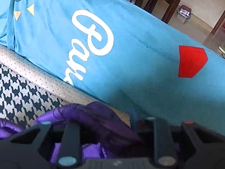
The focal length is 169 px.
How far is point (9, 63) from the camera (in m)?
0.28
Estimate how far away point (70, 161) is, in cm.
6.0
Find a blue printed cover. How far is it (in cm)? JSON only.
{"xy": [124, 51], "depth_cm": 27.7}
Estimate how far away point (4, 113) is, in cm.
22.4
